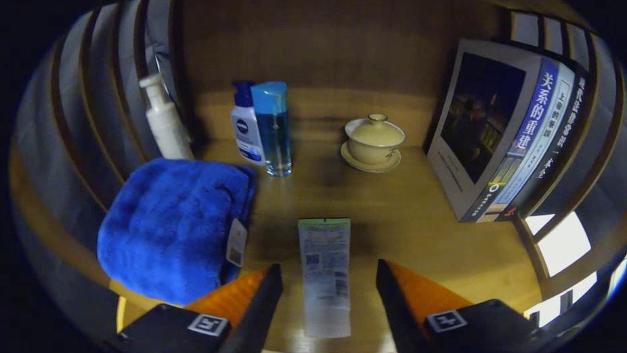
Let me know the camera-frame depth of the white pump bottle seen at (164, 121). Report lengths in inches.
10.0
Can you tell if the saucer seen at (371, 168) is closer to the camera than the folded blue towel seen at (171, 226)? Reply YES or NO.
NO
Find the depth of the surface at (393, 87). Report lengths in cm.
30.8
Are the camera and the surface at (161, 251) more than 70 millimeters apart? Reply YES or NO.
YES
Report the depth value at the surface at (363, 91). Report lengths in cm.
32.1
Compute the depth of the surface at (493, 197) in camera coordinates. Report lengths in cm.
19.7
